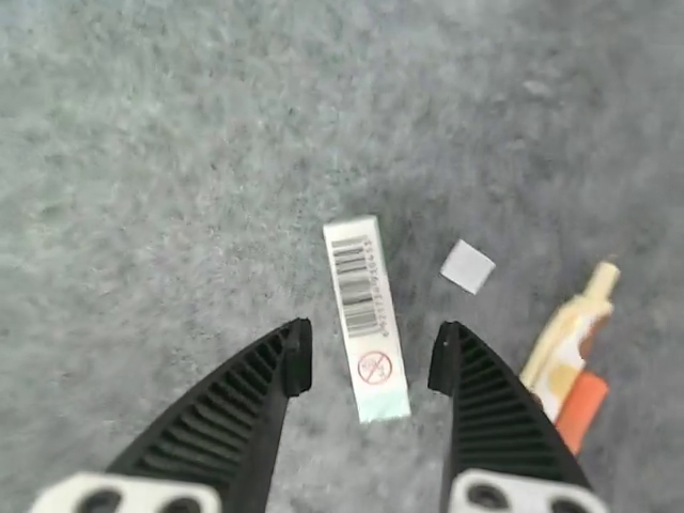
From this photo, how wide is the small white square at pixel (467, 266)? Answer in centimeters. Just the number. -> 1.4
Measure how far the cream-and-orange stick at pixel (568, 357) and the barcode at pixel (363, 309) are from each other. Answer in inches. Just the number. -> 2.5
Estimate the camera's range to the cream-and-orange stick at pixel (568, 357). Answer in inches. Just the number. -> 5.7
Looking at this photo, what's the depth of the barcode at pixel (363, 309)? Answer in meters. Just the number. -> 0.139
